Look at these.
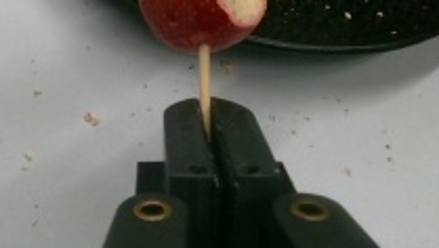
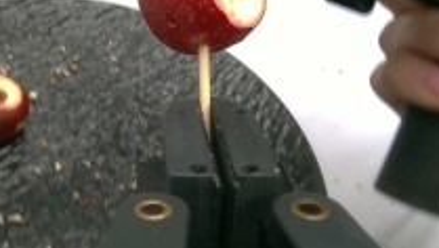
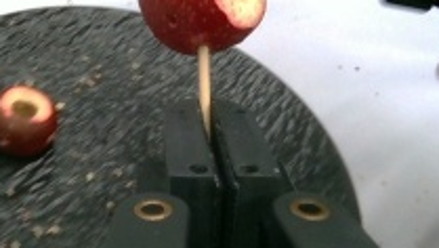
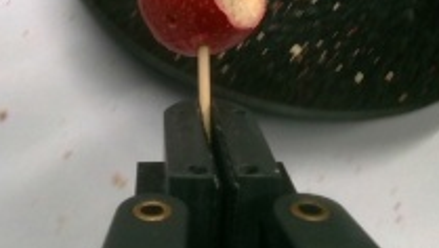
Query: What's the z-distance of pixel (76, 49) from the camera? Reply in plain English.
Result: 199 millimeters.
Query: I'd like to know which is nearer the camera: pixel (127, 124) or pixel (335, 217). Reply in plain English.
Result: Pixel (335, 217) is nearer the lens.
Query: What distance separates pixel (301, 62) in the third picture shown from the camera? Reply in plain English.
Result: About 330 millimeters.
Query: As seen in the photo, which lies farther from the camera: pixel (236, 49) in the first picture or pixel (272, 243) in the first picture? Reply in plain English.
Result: That's pixel (236, 49) in the first picture.
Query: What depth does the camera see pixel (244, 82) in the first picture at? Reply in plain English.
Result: Close to 176 millimeters.
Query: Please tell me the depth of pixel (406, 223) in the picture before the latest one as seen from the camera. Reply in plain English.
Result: Close to 250 millimeters.
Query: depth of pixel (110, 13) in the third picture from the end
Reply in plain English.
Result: 257 millimeters, roughly.
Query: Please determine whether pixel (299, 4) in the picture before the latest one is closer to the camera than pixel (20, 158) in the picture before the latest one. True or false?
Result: false
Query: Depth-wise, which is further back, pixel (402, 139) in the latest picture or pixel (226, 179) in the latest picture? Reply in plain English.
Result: Farther: pixel (402, 139) in the latest picture
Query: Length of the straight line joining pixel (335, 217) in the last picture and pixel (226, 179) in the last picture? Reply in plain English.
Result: Roughly 19 millimeters.
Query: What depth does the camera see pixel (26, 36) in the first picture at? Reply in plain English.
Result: I'd say 166 millimeters.
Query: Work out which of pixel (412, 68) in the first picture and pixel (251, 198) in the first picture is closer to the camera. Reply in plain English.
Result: Pixel (251, 198) in the first picture is in front.
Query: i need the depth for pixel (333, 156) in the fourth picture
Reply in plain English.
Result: It's roughly 192 millimeters from the lens.
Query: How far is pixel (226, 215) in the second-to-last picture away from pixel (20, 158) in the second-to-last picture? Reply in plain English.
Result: The distance is about 134 millimeters.
